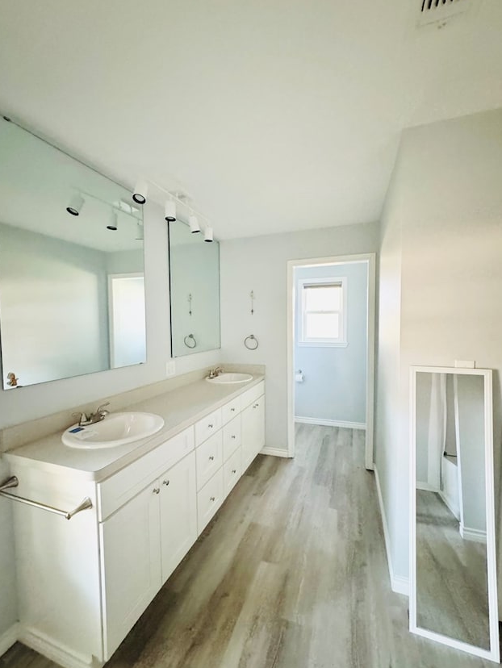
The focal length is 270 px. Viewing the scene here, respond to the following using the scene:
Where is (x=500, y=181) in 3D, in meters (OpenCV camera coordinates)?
(1.11, -0.68, 1.18)

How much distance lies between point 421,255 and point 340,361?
260 cm

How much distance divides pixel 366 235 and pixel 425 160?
4.36 ft

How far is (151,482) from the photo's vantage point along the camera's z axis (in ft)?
4.17

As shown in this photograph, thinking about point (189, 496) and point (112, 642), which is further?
point (189, 496)

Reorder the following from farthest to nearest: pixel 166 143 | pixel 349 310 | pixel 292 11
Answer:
pixel 349 310
pixel 166 143
pixel 292 11

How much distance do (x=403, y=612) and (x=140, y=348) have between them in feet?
7.01

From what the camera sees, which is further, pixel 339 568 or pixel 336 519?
pixel 336 519

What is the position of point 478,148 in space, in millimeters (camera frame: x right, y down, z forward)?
(1033, -841, 1199)

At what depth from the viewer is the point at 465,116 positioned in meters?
1.21

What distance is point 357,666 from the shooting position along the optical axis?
1100 millimetres

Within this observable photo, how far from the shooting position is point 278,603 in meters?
1.36

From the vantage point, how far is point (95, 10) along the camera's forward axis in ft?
2.70

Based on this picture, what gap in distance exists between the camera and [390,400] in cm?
170

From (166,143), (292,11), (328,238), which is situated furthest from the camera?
(328,238)

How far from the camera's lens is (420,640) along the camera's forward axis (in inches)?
46.7

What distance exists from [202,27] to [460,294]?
1441mm

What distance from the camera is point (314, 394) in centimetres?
388

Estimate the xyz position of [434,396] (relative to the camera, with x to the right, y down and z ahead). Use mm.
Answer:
(942, 321, 1346)

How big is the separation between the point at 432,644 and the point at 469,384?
3.88 ft

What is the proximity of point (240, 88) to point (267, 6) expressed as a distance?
30 centimetres

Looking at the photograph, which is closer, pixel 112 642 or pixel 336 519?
pixel 112 642

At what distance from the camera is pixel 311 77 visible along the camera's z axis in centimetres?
104
